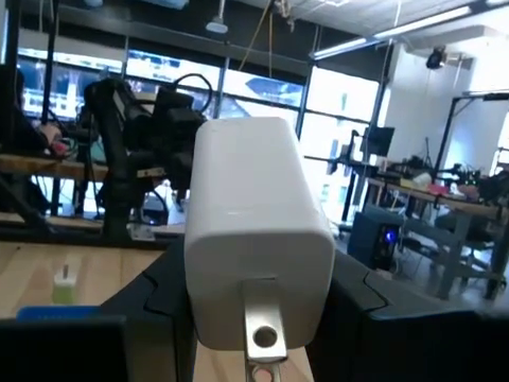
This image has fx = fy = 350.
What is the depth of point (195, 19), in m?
4.075
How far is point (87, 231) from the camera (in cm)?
73.9
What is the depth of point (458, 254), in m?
2.836
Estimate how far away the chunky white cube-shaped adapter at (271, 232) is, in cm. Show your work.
True size ≈ 2.8 cm
Opposite edges: (185, 236), (331, 230)
Size in the image = √((331 - 185)² + (236 - 230)²) = 146 px
Distance from the camera = focal length × true size / size in the image = 350 × 2.8 / 146 = 6.7 cm
